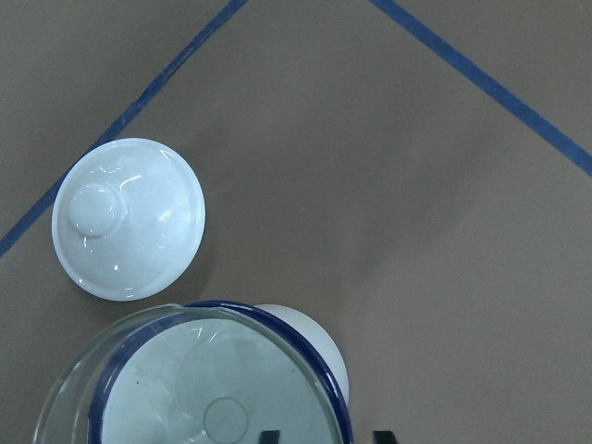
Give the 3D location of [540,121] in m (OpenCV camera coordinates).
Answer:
(0.147, -0.062, 0.258)

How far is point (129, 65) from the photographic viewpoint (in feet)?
1.02

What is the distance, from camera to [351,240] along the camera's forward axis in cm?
26.8

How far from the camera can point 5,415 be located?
0.29 metres

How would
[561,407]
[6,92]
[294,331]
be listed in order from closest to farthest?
[294,331] → [561,407] → [6,92]

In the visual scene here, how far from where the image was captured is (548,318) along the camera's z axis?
0.24 metres

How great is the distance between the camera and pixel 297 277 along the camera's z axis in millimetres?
271

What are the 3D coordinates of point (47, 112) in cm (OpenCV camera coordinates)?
(-18.5, -8.3, 31.8)

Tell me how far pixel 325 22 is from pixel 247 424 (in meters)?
0.25

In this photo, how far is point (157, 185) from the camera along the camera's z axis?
0.888 ft

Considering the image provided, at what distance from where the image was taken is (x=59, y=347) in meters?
0.29

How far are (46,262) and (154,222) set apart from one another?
0.324ft

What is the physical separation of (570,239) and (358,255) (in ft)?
0.40

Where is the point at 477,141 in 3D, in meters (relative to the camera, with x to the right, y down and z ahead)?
(0.111, -0.050, 0.263)

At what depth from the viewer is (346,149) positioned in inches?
10.88

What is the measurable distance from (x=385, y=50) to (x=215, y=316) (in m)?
0.20

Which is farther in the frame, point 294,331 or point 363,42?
point 363,42

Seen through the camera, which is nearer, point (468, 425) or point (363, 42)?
point (468, 425)

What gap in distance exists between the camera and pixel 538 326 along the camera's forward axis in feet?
0.80

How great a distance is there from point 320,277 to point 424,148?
103 mm

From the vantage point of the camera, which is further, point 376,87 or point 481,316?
point 376,87

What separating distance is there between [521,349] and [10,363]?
33.1 centimetres

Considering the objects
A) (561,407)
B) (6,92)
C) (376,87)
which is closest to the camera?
(561,407)
